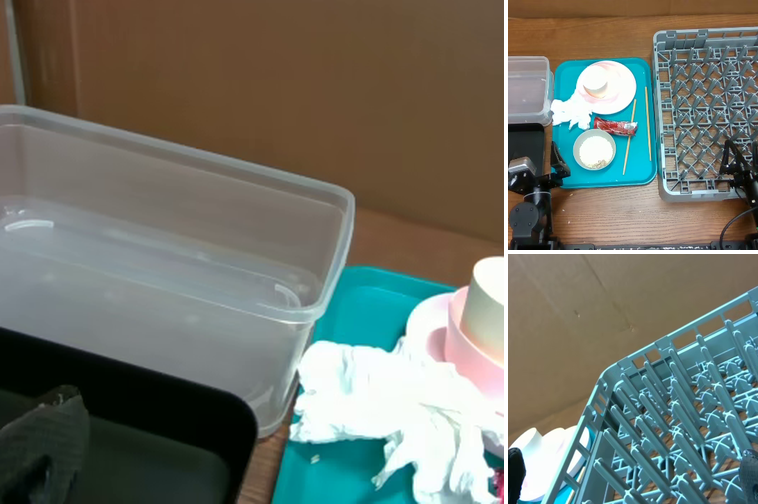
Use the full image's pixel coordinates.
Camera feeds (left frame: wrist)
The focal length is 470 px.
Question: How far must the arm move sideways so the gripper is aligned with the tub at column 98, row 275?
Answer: Estimate: 121 millimetres to the left.

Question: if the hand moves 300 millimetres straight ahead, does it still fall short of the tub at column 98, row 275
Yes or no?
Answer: no

